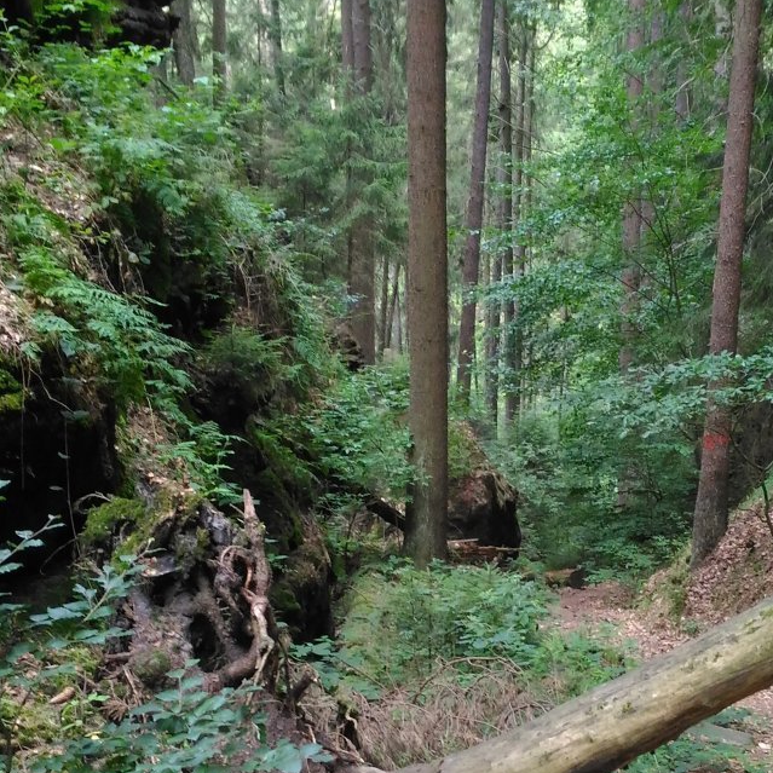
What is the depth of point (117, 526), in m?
4.891
